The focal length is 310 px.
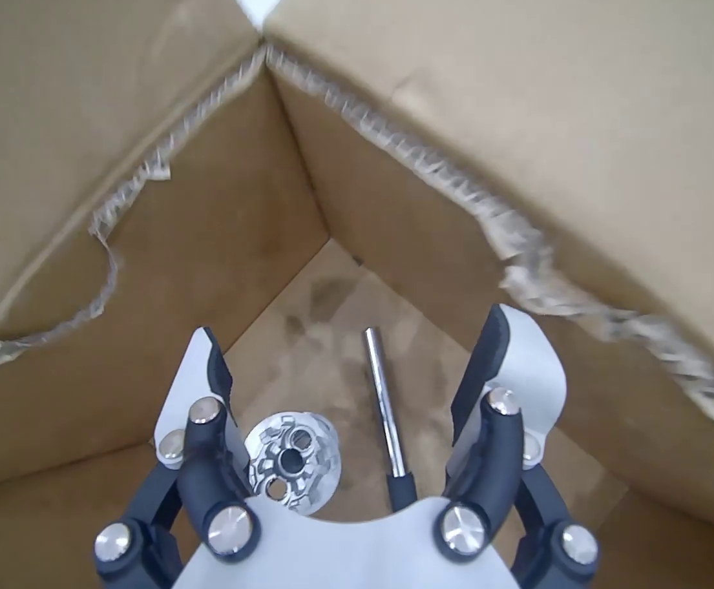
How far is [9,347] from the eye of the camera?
10.8 cm

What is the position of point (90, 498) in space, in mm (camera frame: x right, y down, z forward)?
(-156, 120, 169)

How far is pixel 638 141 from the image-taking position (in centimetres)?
7.7

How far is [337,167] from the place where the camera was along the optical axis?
149 mm

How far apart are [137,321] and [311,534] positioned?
5.63 inches

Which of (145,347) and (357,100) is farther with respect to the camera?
(145,347)

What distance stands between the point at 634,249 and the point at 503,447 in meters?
0.060

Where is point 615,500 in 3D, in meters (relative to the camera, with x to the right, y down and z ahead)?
(0.185, 0.148, 0.205)

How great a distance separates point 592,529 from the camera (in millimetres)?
204

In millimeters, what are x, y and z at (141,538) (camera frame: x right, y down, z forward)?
(-49, 55, 65)

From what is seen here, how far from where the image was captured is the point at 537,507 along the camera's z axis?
76 millimetres

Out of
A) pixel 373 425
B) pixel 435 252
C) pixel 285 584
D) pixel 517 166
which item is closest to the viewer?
pixel 285 584

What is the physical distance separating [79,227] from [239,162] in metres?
0.066

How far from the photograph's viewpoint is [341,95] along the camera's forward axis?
4.28 inches

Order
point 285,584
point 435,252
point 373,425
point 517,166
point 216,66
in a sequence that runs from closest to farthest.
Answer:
point 285,584 < point 517,166 < point 216,66 < point 435,252 < point 373,425

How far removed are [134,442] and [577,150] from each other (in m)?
0.305

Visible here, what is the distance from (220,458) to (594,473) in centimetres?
26.0

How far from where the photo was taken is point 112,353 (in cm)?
15.4

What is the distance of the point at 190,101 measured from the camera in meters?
0.113

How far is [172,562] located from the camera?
0.068 meters

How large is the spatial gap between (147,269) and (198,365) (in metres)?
0.072

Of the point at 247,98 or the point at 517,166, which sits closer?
the point at 517,166

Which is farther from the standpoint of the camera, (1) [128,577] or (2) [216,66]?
(2) [216,66]
